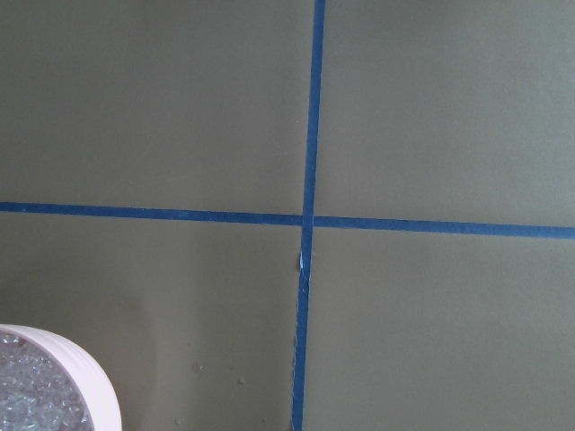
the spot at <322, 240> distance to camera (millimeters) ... 386
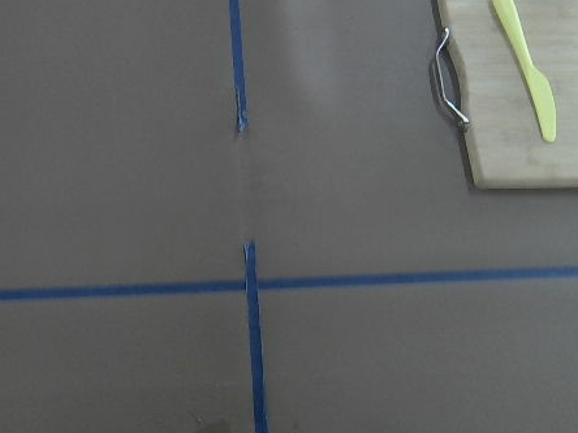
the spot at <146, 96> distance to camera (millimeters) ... 568
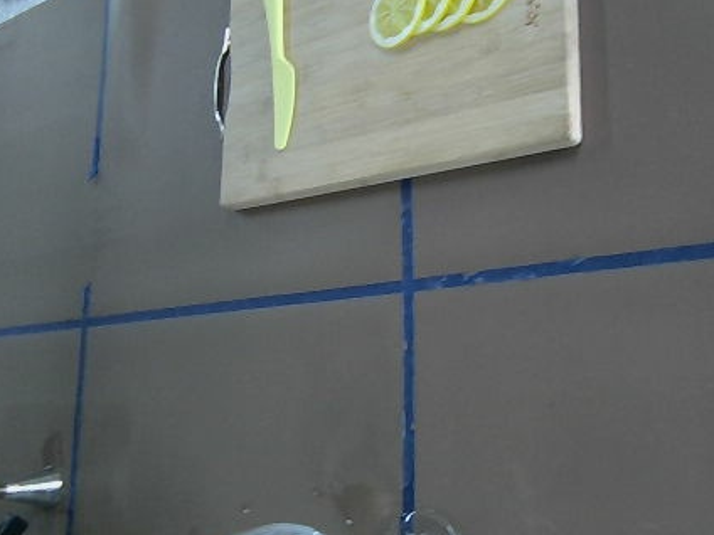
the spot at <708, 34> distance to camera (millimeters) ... 467
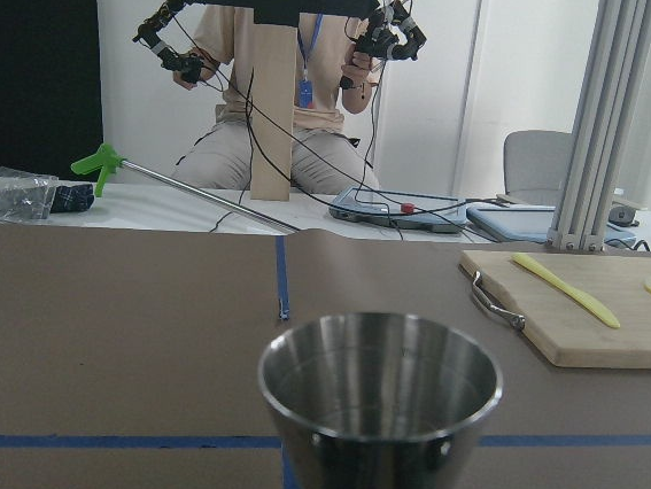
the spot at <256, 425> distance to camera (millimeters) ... 326
